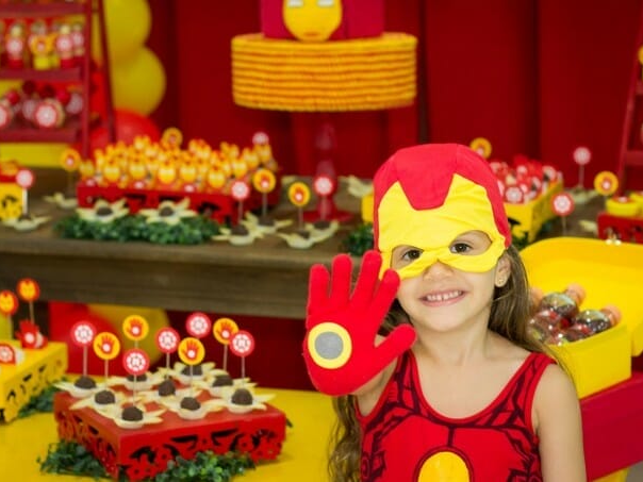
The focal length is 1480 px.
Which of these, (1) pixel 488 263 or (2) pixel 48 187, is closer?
(1) pixel 488 263

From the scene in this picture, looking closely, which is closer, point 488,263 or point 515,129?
point 488,263

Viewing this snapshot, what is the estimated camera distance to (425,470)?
71.7 inches

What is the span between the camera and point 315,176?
3.51 metres

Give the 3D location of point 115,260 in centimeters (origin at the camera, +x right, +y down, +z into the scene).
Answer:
(-47, 4, 337)

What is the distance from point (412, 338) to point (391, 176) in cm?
22

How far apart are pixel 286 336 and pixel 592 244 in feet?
5.39

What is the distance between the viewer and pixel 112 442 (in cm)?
223

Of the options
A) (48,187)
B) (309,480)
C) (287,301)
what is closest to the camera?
(309,480)

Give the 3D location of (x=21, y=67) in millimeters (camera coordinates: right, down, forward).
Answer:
(-770, -446, 3809)

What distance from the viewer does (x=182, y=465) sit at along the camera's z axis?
7.29 ft

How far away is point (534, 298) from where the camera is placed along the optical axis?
2.45 meters

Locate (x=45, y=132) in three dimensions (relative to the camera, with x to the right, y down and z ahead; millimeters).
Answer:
(-701, -275, 3759)

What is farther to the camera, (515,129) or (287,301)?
(515,129)

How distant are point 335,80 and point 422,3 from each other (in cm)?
77

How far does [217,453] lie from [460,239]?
66 centimetres

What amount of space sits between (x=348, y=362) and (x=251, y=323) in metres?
2.66

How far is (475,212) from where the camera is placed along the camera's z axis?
180 cm

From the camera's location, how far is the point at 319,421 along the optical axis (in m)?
2.53

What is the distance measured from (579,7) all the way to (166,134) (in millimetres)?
1094

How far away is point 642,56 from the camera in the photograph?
3.31 metres

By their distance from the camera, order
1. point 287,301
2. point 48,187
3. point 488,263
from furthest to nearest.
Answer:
point 48,187
point 287,301
point 488,263

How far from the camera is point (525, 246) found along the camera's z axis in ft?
10.4
